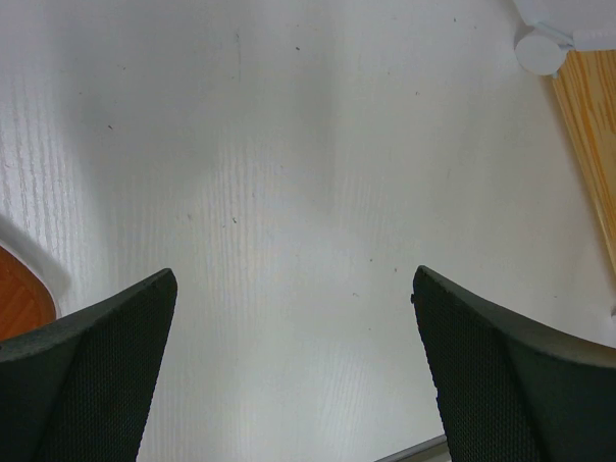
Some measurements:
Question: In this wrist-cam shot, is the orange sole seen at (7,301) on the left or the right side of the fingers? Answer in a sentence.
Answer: The side of the gripper that the orange sole seen at (7,301) is on is the left.

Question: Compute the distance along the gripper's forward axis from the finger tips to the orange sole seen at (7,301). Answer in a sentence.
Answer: Along the gripper's pointing direction, the orange sole seen at (7,301) lies ahead of the fingertips by 8 mm.

